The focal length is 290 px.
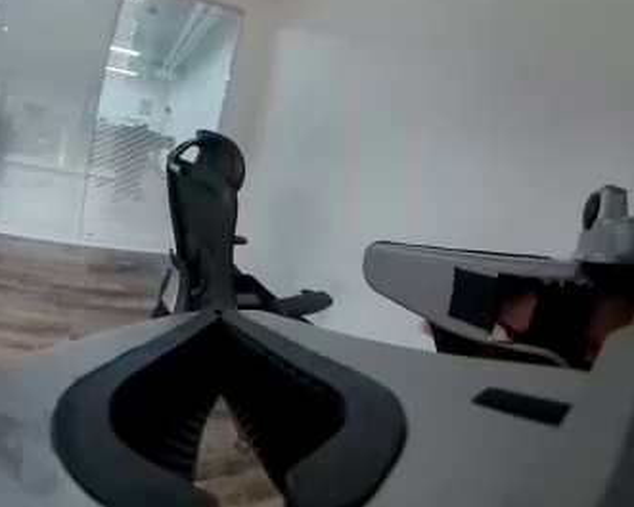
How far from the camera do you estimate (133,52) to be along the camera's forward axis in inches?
63.16

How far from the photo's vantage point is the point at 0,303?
3.325ft

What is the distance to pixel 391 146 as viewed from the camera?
4.518 feet

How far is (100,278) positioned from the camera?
1700mm

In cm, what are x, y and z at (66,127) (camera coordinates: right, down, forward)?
(-192.9, -91.8, 153.2)

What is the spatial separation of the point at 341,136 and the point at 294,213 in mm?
611

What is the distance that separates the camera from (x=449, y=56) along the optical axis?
1.092 meters

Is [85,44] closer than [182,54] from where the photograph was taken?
Yes

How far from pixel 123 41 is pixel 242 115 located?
1.262 metres

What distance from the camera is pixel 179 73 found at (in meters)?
1.912

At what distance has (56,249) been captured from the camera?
1737 mm

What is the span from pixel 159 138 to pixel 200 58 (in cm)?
82.4

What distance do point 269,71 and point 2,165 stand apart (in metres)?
2.491

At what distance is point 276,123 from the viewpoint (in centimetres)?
212.7

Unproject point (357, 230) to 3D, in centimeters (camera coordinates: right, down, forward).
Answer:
(20.7, -11.4, 156.1)

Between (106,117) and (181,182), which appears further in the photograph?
(106,117)

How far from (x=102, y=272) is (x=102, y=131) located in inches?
46.12

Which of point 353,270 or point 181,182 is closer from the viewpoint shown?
point 181,182

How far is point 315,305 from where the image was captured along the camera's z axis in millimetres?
1019

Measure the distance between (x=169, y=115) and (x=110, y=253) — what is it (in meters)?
1.333

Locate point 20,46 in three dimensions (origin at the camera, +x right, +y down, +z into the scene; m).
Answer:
(-2.177, -1.492, 1.021)
